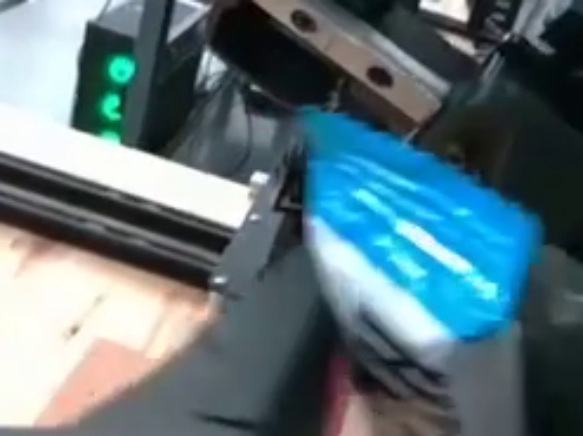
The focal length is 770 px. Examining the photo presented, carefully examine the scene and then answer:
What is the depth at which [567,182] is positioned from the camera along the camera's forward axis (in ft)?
0.458

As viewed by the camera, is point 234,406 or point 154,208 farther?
point 154,208

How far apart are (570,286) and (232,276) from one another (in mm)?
535

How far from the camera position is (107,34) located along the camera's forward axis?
218.9 cm

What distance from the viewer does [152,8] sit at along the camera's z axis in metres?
1.673

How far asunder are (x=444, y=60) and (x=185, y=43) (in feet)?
6.701

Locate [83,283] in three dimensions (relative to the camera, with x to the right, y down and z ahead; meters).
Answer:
(-0.156, 0.049, 0.606)

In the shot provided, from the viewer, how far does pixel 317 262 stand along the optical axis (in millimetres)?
91

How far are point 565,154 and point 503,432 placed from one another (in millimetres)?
68

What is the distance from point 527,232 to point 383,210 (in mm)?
17

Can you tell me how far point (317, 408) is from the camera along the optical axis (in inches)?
3.43

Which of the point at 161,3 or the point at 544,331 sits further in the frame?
the point at 161,3

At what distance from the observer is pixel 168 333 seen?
581 millimetres

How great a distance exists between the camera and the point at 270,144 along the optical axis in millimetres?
2732

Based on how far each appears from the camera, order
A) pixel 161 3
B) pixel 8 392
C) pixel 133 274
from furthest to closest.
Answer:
pixel 161 3 → pixel 133 274 → pixel 8 392

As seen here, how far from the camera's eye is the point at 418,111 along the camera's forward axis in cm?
16.0

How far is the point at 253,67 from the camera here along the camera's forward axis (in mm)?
186

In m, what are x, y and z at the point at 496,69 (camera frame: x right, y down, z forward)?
(0.042, -0.030, 0.151)

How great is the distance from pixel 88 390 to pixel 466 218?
469 millimetres

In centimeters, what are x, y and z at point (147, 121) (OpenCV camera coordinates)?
(-37.4, -25.8, 204.2)

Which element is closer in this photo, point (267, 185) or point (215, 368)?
point (215, 368)

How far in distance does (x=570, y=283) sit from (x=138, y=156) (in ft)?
2.386

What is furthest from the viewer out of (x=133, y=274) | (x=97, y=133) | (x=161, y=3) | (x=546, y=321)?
(x=97, y=133)
